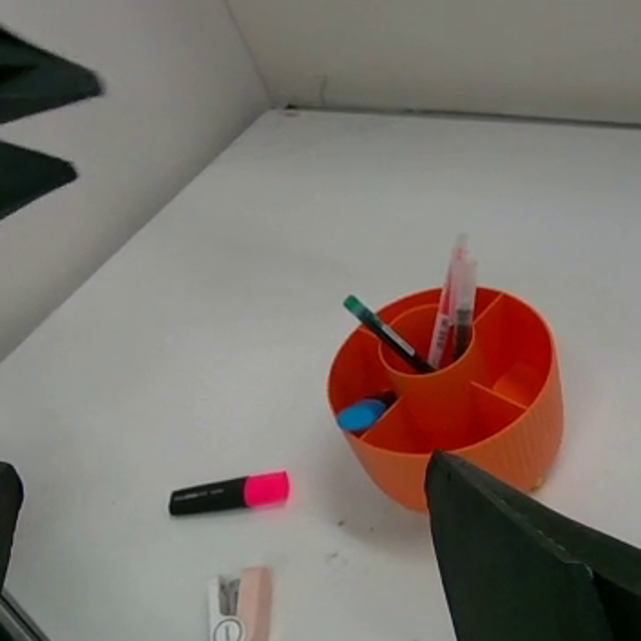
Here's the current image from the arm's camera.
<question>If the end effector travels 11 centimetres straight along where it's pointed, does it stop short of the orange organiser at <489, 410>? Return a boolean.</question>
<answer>true</answer>
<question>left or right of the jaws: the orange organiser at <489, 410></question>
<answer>right</answer>
